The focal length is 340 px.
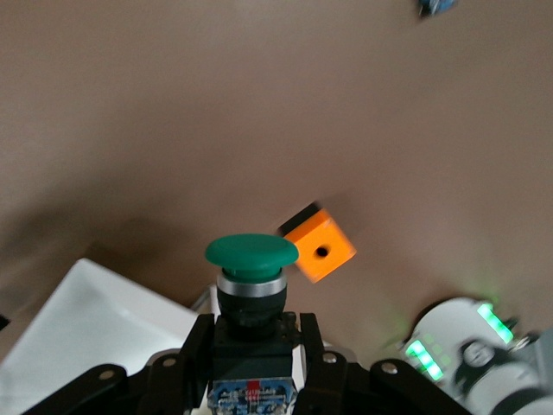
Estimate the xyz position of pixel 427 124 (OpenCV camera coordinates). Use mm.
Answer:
(217, -124, 485)

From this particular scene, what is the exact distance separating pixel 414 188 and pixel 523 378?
0.35 metres

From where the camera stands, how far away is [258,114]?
434 millimetres

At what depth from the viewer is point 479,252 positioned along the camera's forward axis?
2.025ft

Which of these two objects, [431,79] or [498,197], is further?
[498,197]

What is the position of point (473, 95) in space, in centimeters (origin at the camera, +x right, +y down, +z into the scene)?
(28.3, -16.4, 47.9)

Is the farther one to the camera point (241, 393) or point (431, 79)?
point (431, 79)

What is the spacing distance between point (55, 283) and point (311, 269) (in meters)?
0.37

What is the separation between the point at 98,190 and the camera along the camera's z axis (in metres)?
0.44

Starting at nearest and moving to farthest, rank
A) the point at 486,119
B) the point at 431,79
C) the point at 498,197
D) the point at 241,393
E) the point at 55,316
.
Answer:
the point at 241,393 < the point at 55,316 < the point at 431,79 < the point at 486,119 < the point at 498,197

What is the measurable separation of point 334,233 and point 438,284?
0.30m

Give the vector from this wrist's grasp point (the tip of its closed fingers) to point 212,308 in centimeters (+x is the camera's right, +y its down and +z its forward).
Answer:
(-8.3, 8.1, 30.9)

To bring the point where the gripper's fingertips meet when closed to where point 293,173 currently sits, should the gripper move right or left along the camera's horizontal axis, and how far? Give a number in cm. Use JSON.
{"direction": "right", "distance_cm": 3.2}

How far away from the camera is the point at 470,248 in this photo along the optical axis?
609 mm

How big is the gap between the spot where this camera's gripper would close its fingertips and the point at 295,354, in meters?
0.04

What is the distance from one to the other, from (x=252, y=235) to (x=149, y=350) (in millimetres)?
399

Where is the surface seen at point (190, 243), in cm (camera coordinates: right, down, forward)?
(-13.0, 5.1, 49.5)

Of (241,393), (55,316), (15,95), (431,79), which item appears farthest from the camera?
(431,79)

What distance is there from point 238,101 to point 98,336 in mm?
356

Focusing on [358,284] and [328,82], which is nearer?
[328,82]

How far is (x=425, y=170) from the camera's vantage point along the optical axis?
519 millimetres

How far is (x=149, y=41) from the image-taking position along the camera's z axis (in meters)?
0.38

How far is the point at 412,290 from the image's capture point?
2.062 feet

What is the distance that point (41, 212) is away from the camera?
433 mm

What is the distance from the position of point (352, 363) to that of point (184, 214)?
390 millimetres

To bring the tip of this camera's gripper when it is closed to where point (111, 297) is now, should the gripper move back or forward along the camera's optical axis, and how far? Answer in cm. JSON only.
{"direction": "forward", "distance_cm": 21.4}

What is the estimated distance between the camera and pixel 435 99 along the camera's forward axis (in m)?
0.47
